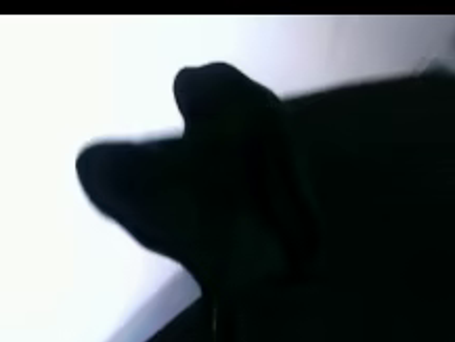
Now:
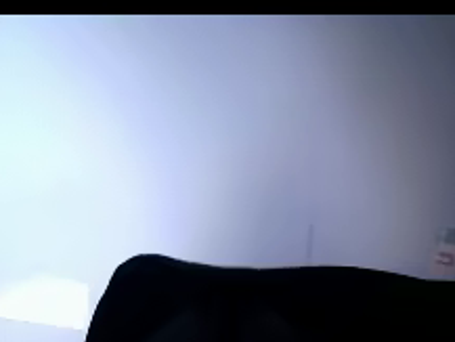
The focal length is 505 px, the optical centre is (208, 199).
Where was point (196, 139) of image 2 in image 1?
out of view
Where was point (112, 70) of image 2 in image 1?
out of view
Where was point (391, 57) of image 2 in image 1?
out of view
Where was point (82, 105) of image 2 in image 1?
out of view
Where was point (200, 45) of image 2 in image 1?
out of view
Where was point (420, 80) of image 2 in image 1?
out of view
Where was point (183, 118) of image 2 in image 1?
out of view
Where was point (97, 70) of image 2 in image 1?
out of view
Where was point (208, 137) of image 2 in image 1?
out of view
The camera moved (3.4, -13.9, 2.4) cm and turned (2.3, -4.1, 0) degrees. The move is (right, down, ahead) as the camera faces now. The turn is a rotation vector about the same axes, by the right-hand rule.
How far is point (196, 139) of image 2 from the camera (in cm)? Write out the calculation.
In image 1: out of view, so can't triangulate
Estimated depth: about 34.9 cm
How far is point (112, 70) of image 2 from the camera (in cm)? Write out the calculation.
In image 1: out of view, so can't triangulate
Estimated depth: about 31.9 cm
